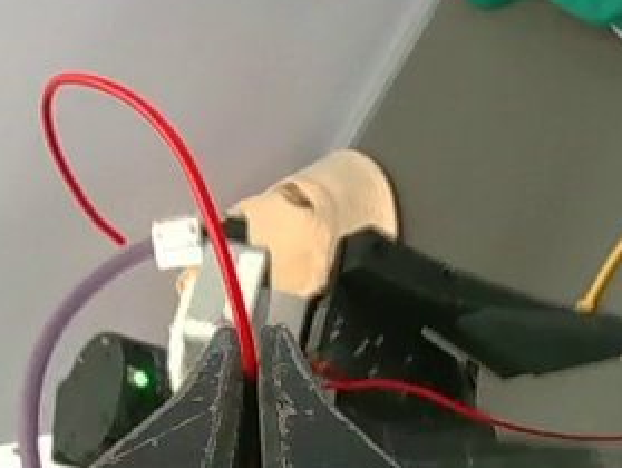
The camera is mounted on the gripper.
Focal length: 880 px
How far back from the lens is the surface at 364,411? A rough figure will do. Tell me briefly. From where the picture was taken, the surface at 364,411 is about 34 centimeters away.
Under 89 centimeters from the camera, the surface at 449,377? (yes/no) Yes
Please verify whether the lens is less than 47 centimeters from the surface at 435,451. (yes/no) Yes
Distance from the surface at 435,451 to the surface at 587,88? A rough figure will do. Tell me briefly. A string stretched from the surface at 587,88 to the surface at 435,451 would measure 51 centimeters.
